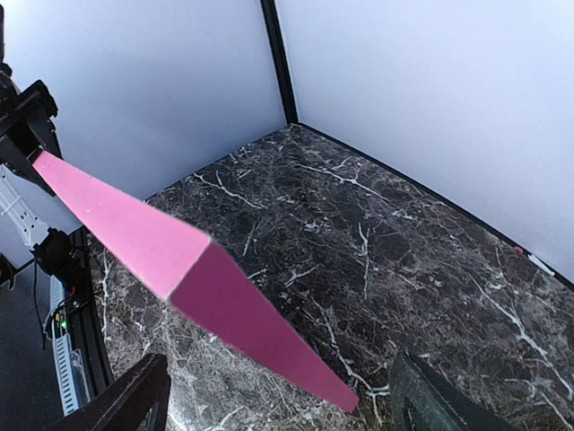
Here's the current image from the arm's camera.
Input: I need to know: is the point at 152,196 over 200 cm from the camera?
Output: no
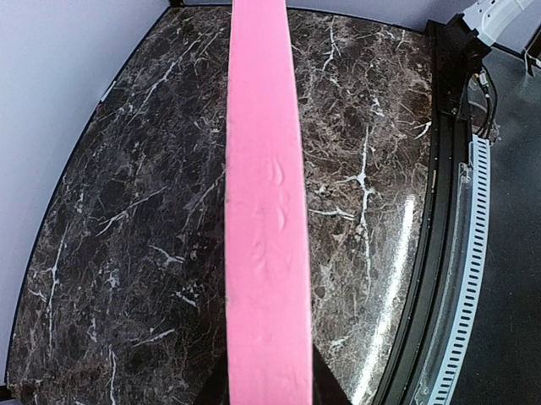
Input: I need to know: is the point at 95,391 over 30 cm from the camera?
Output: yes
